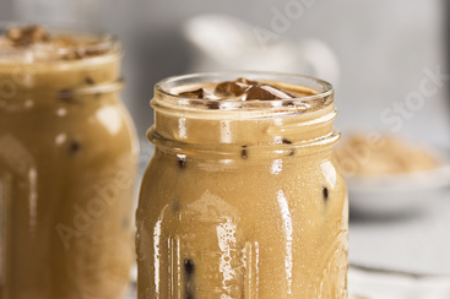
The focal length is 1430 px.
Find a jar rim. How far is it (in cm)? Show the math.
Position in the image: (238, 103)
Edge pixels: (155, 93), (332, 94)
Size in the image = √((332 - 155)² + (94 - 93)²) = 177 px
Real size ≈ 6.5 cm
Distance = focal length × real size / size in the image = 1430 × 6.5 / 177 = 52.5 cm
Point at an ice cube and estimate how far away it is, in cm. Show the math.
Position in the image: (266, 92)
Edge pixels: (247, 92), (294, 96)
Size in the image = √((294 - 247)² + (96 - 92)²) = 47 px
Real size ≈ 1.8 cm
Distance = focal length × real size / size in the image = 1430 × 1.8 / 47 = 54.8 cm
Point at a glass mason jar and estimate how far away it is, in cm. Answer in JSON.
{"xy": [33, 186], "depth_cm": 60.9}
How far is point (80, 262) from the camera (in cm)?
61.7
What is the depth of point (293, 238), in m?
0.525
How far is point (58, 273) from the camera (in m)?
0.615
